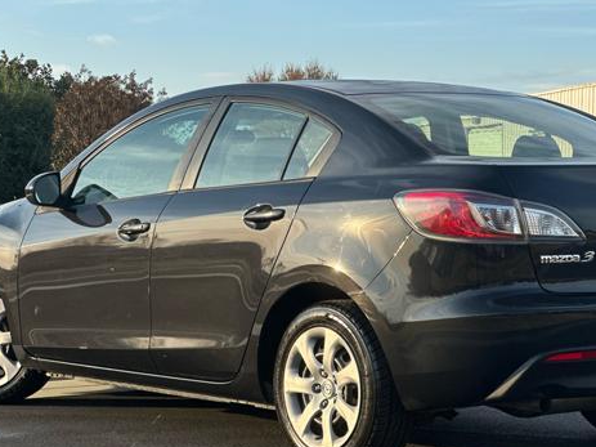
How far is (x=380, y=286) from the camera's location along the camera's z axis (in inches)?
178

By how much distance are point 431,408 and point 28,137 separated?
23.2 metres

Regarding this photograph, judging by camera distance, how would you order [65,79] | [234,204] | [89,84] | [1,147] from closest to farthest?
[234,204]
[1,147]
[89,84]
[65,79]

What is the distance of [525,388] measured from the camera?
4.38 m

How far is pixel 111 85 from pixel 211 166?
147ft

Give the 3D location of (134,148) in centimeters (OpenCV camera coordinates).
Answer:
(-84, -39, 598)

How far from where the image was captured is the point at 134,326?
5.61 m

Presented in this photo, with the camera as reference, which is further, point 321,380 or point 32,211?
point 32,211

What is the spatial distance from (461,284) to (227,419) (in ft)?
7.31

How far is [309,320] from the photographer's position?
4816 mm

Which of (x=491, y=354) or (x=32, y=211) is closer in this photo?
(x=491, y=354)

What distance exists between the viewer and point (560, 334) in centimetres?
437

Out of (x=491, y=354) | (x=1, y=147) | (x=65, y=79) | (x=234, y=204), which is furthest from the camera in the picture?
(x=65, y=79)

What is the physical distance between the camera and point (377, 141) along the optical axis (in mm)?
4878

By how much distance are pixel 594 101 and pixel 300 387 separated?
46495 millimetres

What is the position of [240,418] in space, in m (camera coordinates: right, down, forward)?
(-0.31, 1.04, 6.24)

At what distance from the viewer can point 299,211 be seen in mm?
4918

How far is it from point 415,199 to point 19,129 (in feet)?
75.0

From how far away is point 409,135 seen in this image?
4871 mm

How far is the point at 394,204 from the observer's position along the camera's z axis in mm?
4580

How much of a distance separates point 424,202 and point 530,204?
1.33 feet

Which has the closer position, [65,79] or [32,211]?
[32,211]

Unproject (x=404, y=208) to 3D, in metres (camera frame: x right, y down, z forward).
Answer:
(0.42, -0.06, 4.55)
